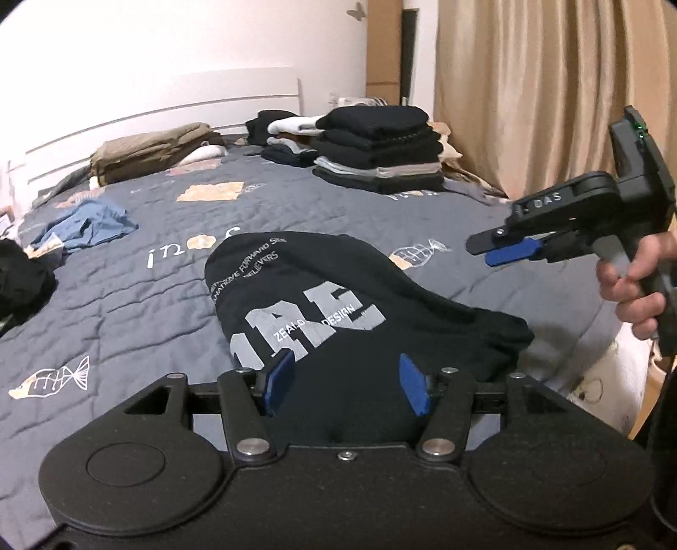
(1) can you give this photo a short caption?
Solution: robot grippers and laundry to fold
(2) how far apart the beige curtain @ <550, 85> and the spot at pixel <378, 350>
Answer in a sentence.
Solution: Going straight from the beige curtain @ <550, 85> to the spot at pixel <378, 350> covers 149.1 centimetres.
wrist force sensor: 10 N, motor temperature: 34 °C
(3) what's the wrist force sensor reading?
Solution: 10 N
(4) Estimate how far from the lens the khaki garment @ <152, 152> is. Tell me briefly.
Solution: The khaki garment @ <152, 152> is at a depth of 116.4 centimetres.
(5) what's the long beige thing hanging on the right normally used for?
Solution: covering a window
(6) Who's closer to the camera, the beige curtain @ <550, 85> or the grey quilted bed @ <126, 305>? Answer in a sentence.
Solution: Checking the beige curtain @ <550, 85> against the grey quilted bed @ <126, 305>, the one with less depth is the grey quilted bed.
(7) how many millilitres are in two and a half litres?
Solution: there are 2500 millilitres in two and a half litres.
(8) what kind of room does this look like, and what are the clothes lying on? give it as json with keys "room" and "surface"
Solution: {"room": "bedroom", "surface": "bed with a grey quilted cover"}
